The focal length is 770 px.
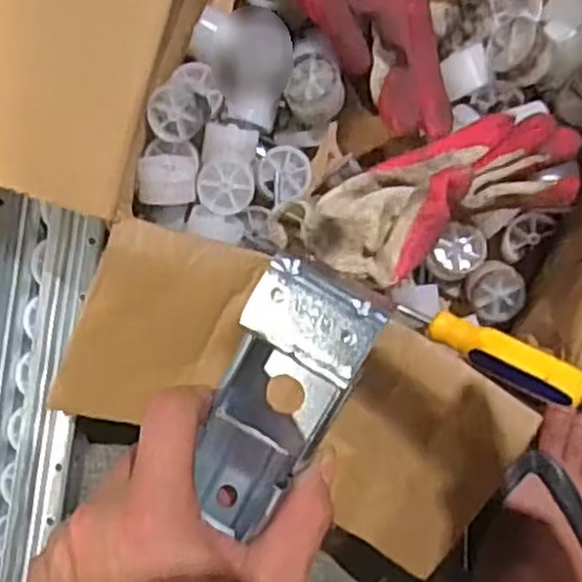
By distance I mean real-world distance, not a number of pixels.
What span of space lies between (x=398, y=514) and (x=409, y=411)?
0.219 ft

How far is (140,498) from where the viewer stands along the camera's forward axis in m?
0.256

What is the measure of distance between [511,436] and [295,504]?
7.03 inches

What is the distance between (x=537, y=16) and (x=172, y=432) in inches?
15.76

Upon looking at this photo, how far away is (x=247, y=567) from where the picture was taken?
0.872ft

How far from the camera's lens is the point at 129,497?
0.258 meters

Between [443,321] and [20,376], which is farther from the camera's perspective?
[20,376]

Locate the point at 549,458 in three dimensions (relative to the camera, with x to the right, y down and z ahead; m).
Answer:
(0.165, 0.109, 0.501)

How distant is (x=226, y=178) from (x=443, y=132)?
137 mm

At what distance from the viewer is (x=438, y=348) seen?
1.407 ft

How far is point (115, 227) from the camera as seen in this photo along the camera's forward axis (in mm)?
402

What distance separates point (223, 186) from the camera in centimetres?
47.2

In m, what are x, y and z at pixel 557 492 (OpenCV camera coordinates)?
(0.168, 0.129, 0.493)

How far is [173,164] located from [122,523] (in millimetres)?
258

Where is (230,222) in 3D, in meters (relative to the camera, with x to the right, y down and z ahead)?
(-0.038, -0.041, 0.483)

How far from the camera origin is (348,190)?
0.507 metres

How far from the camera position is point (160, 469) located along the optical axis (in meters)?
0.263

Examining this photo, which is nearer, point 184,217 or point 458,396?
point 458,396

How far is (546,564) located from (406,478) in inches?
4.25

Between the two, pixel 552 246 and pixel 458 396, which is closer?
pixel 458 396

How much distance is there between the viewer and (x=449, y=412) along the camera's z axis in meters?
0.431
